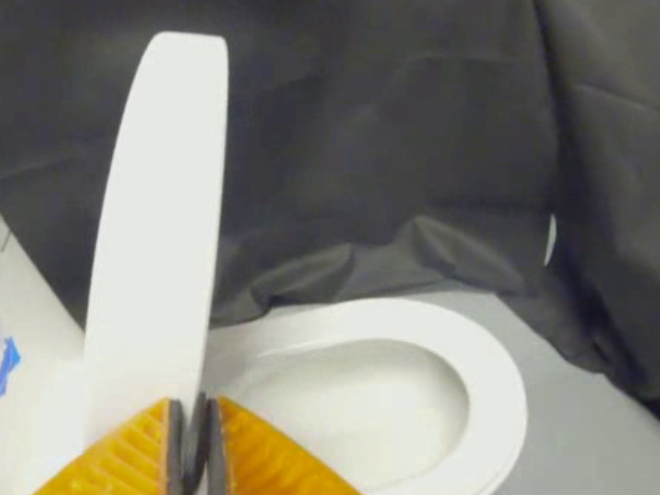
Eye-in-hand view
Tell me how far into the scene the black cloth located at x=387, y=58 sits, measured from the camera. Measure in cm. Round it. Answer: The depth is 88 centimetres.
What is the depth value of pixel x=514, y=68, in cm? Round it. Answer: Pixel x=514, y=68 sits about 90 centimetres away.
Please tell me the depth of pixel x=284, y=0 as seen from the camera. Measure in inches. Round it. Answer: Somewhere near 29 inches.
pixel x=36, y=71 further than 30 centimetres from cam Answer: Yep
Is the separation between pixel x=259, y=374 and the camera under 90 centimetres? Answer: Yep
